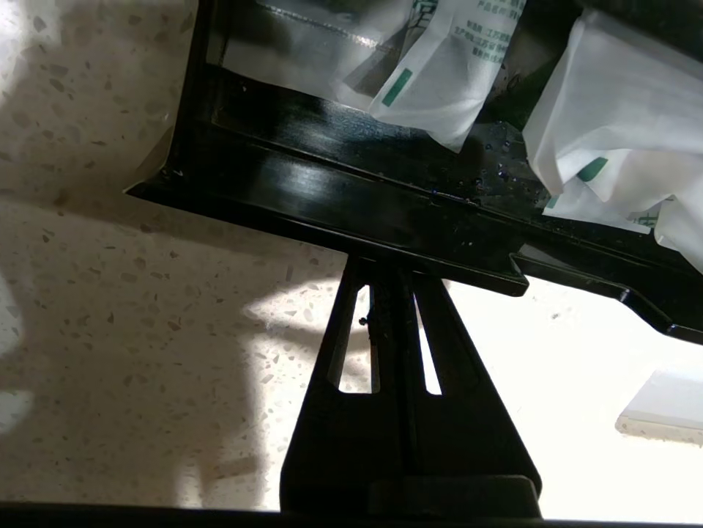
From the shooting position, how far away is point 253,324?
170 mm

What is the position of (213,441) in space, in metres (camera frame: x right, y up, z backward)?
(-0.057, -0.073, -0.195)

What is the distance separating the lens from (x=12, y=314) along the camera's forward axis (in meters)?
0.153

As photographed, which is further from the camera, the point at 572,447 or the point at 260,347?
the point at 572,447

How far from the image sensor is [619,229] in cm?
14.2

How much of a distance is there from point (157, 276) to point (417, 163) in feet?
0.296

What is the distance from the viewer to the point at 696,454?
25.9 centimetres

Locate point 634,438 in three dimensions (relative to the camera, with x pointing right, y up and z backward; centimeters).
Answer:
(14.4, -8.9, -24.3)

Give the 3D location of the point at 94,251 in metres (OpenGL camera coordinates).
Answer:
(-0.080, 0.004, -0.148)

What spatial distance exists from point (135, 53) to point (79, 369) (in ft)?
0.358

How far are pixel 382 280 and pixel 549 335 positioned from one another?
118 mm

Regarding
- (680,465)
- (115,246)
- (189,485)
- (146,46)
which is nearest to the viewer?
(146,46)

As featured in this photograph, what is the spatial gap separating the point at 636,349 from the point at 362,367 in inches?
5.02

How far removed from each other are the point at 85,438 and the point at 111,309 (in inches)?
2.49

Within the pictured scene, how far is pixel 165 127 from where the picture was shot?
0.438ft

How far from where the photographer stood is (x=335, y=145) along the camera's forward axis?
0.427 feet

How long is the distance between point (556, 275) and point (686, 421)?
0.585ft

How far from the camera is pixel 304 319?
0.173 metres

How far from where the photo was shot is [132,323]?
6.37 inches

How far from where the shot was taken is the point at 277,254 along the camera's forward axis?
6.24 inches

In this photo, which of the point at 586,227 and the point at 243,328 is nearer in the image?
the point at 586,227

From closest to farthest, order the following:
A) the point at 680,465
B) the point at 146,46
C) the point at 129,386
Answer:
the point at 146,46, the point at 129,386, the point at 680,465
